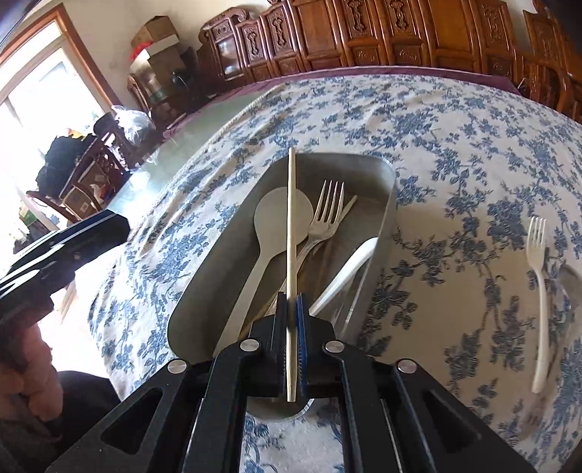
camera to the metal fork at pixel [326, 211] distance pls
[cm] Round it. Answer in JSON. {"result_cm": 21}
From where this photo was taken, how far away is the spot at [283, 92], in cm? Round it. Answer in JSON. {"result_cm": 55}
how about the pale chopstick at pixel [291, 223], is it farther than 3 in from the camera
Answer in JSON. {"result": true}
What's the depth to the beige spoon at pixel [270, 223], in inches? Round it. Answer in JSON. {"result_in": 9}
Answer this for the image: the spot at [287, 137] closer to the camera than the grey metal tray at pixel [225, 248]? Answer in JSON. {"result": false}
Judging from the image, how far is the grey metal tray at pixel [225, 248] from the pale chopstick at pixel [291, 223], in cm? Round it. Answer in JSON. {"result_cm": 7}
